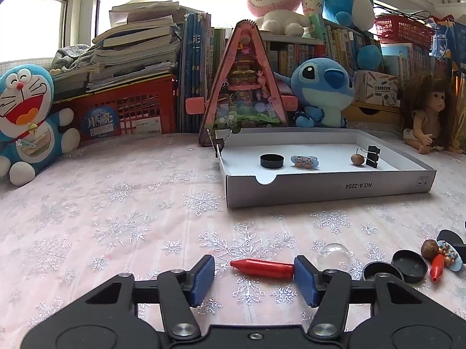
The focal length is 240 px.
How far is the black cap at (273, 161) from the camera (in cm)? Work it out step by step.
Physical size ≈ 3.3 cm
Opposite edges: (260, 161), (283, 161)
Size in pixels = 283 - 260 = 23 px
Distance from the camera = focal length * physical size / size in pixels = 240 * 3.3 / 23 = 34.4 cm
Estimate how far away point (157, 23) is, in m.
0.37
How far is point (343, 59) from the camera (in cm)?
56.2
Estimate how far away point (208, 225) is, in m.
0.22
